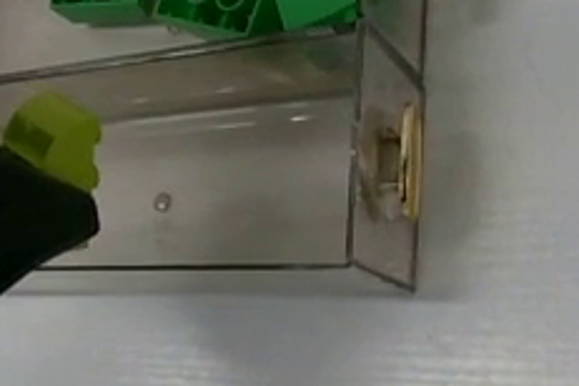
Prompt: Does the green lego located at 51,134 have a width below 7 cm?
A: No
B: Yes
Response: B

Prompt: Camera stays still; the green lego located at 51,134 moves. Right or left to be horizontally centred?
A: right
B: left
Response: A

